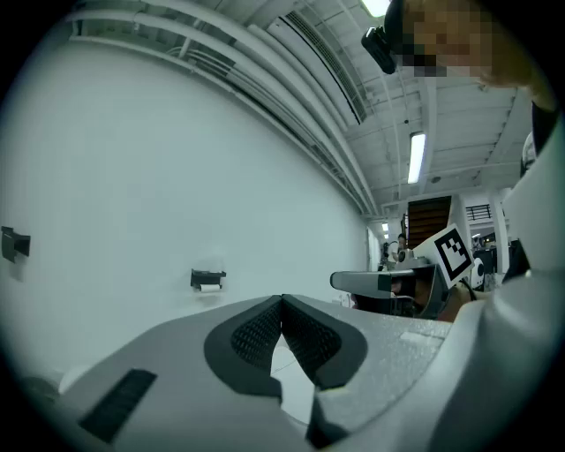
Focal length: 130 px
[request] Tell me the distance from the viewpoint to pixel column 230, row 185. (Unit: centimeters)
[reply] Somewhere near 89.8 cm.
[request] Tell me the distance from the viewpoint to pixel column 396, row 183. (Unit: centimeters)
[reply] Somewhere near 260.4 cm.
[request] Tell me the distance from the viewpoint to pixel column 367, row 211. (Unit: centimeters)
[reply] Somewhere near 373.1 cm.
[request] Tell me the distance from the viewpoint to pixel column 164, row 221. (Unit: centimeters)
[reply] Somewhere near 57.4 cm.
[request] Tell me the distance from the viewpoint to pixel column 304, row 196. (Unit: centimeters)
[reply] Somewhere near 157.5 cm.
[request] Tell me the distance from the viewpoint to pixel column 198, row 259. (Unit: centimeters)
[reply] Somewhere near 68.3 cm.
